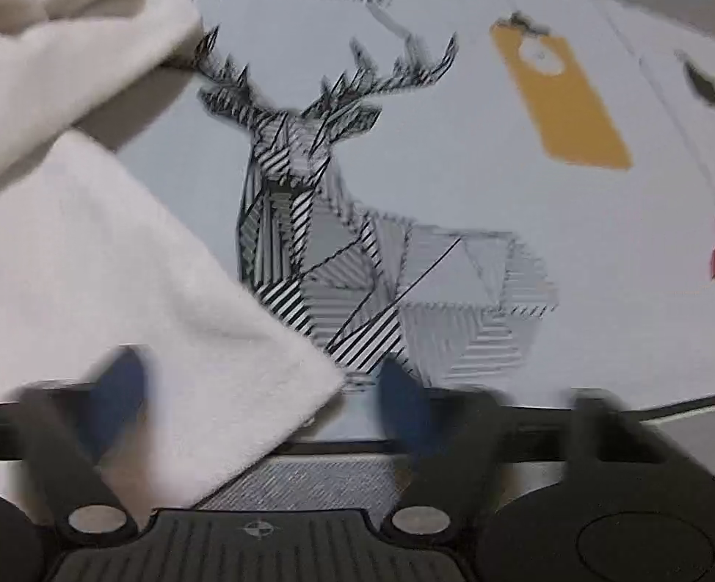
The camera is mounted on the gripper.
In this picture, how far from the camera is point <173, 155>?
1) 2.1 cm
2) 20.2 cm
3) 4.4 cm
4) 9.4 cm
2
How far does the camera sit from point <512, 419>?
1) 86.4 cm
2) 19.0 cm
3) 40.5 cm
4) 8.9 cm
4
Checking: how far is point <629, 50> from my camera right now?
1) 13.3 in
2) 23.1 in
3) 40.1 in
1
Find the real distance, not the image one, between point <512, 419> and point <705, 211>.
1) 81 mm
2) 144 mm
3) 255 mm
3
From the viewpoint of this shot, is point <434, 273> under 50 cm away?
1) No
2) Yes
2
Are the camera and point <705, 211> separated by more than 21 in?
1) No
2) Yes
1
